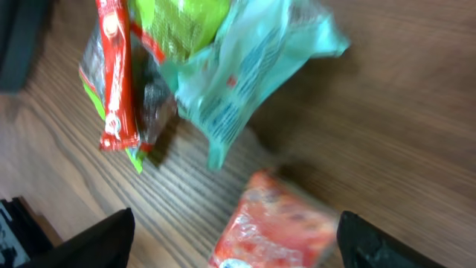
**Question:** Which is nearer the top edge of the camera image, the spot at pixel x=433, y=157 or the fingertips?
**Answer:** The spot at pixel x=433, y=157 is nearer the top of the camera image than the fingertips.

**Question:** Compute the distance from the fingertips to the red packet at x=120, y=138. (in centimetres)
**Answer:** I'd put it at 12.9cm.

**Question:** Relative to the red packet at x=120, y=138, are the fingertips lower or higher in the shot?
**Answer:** In the shot, the fingertips appear lower than the red packet at x=120, y=138.

